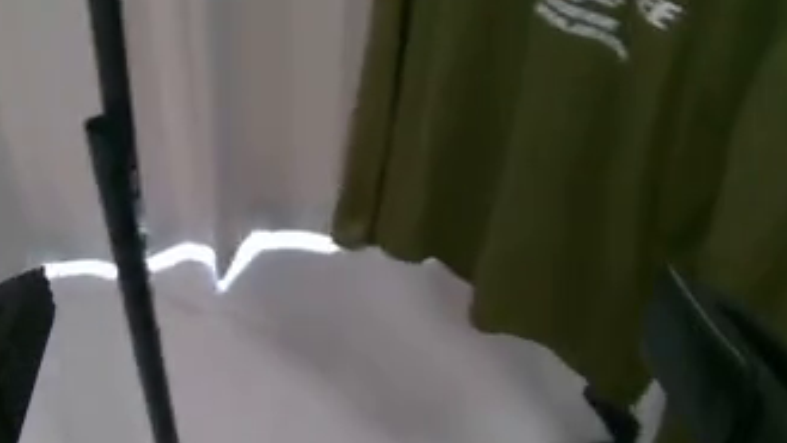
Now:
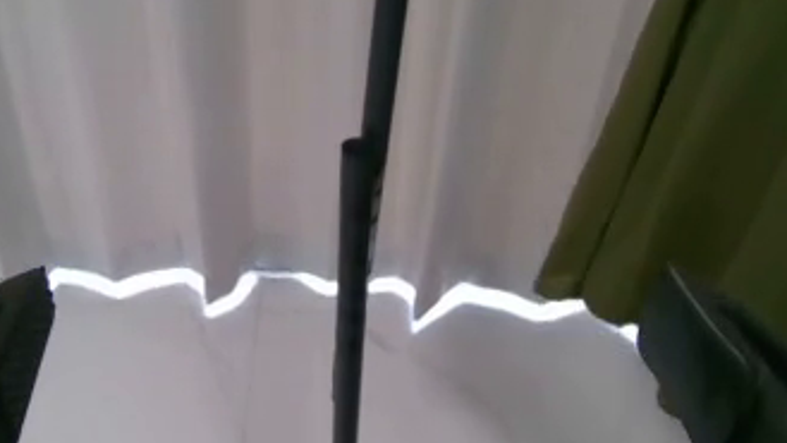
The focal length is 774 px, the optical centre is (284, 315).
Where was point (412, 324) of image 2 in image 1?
[218, 283]
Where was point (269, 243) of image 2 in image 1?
[49, 235]
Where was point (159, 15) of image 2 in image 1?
out of view
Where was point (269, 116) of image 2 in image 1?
[24, 96]
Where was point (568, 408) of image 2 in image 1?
[376, 333]
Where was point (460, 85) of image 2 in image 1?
[215, 37]
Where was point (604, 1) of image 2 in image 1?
out of view
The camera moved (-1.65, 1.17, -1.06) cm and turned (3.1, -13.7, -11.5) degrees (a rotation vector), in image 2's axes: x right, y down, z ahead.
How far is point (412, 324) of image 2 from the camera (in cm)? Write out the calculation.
In image 1: (218, 283)
Lens distortion: small
Without the rotation = (218, 283) rotated by (-3.1, 13.7, 11.5) degrees = (407, 331)
Shift in y = 331 - 324 = 7 px, too small to triangulate
Estimated depth: about 148.6 cm
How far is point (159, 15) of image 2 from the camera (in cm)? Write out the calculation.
In image 1: out of view, so can't triangulate
Estimated depth: about 116.9 cm
